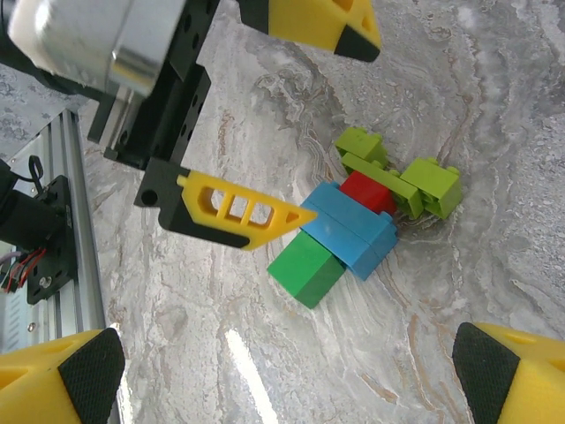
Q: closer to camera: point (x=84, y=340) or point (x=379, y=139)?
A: Point (x=84, y=340).
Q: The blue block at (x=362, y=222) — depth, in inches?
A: 9.0 inches.
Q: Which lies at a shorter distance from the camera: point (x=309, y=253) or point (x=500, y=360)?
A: Point (x=500, y=360).
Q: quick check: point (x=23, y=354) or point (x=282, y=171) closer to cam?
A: Point (x=23, y=354).
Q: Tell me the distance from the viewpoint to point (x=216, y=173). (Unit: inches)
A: 14.5 inches.
